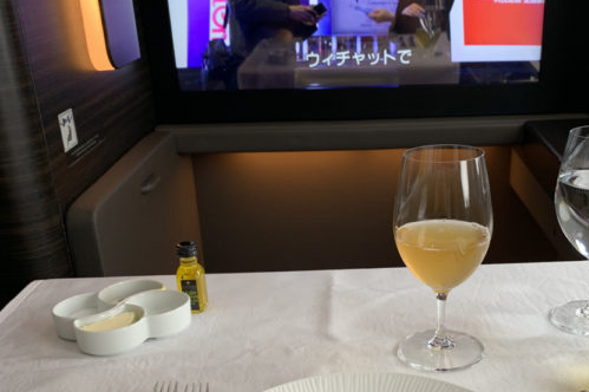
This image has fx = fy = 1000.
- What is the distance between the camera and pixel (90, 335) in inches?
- 31.7 in
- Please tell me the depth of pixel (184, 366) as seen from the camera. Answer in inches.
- 31.2 in
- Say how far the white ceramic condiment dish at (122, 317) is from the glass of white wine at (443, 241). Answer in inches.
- 11.5 in
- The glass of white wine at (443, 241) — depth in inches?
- 29.9 in
